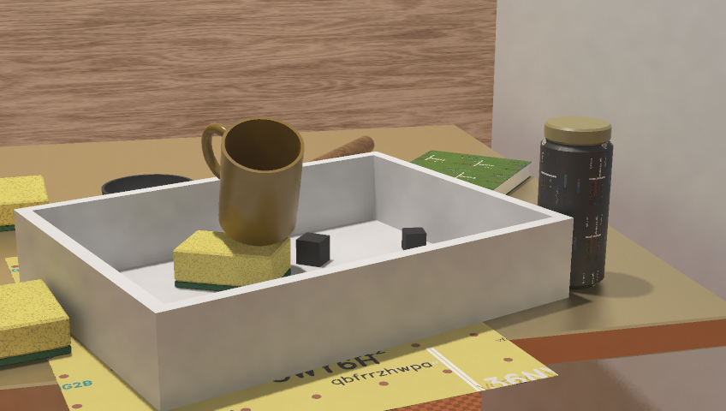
The distance of the sponge located at column 228, row 262 from the block located at column 413, row 237 is about 8.0in.
From the lens, the mug located at column 254, row 193 is about 37.9in away.
The image puts the jar located at column 579, row 188 at a depth of 39.0in.
From the viewpoint of this photo, the sponge located at column 228, row 262 is 39.1in away.
Of the spot at column 419, row 314 and the block located at column 413, row 237, the more distant from the viewpoint is the block located at column 413, row 237.
Going straight from the mug located at column 254, row 193 to the jar located at column 579, row 188 covers 11.3in.
